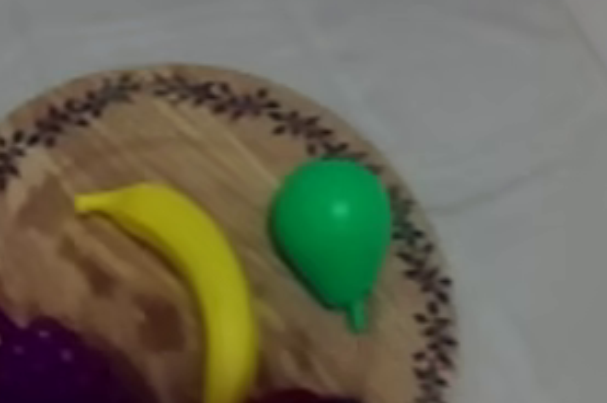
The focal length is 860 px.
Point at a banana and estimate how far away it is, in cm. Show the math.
Position in the image: (147, 206)
Endpoints: (129, 187), (249, 387)
Size in pixels = √((249 − 129)² + (387 − 187)²) = 233 px
Physical size ≈ 12.5 cm
Depth = focal length × physical size / size in pixels = 860 × 12.5 / 233 = 46.1 cm
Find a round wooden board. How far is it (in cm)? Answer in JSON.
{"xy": [204, 130], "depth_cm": 49.1}
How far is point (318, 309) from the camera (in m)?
0.47
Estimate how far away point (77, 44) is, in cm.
49.2
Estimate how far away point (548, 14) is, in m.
0.60
